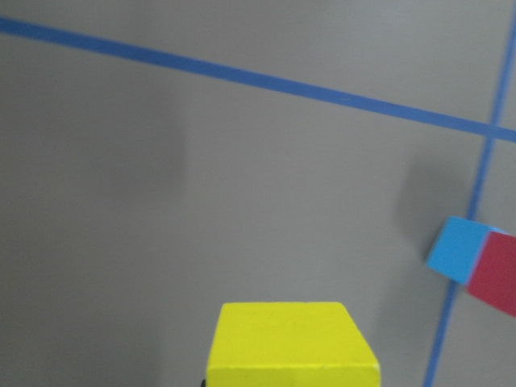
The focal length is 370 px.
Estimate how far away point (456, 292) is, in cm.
33.2
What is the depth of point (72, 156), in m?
0.266
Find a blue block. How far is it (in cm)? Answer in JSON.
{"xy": [457, 247], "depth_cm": 29.6}
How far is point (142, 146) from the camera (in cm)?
27.3
